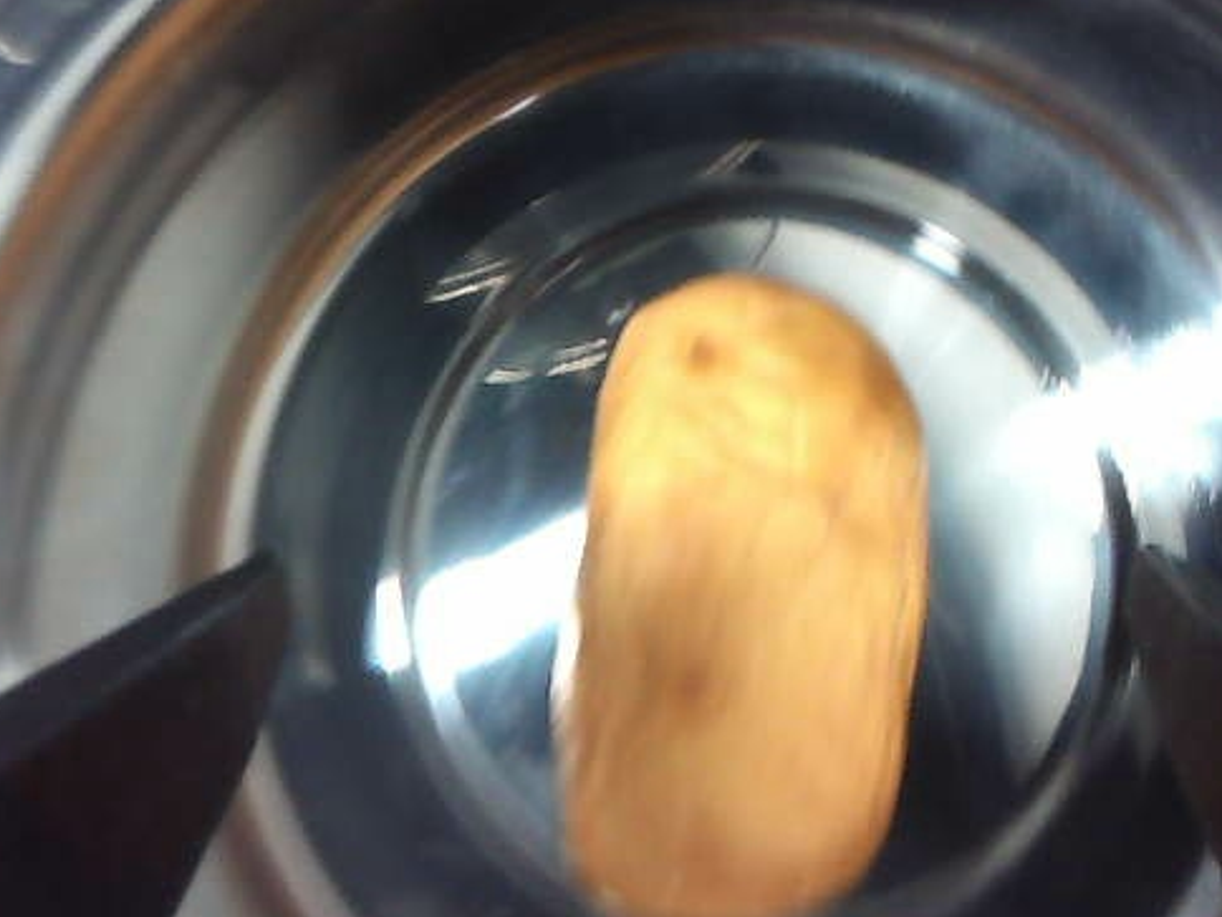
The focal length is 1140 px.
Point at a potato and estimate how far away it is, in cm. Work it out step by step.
Pixel: (743, 594)
Endpoints: (576, 581), (923, 632)
Span in pixels = sqrt((923 - 576)**2 + (632 - 581)**2) = 351 px
Real span ~ 4.8 cm
Depth = focal length * real span / span in pixels = 1140 * 4.8 / 351 = 15.6 cm
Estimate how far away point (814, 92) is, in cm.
19.0
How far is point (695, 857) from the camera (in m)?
0.147
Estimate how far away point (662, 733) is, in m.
0.148
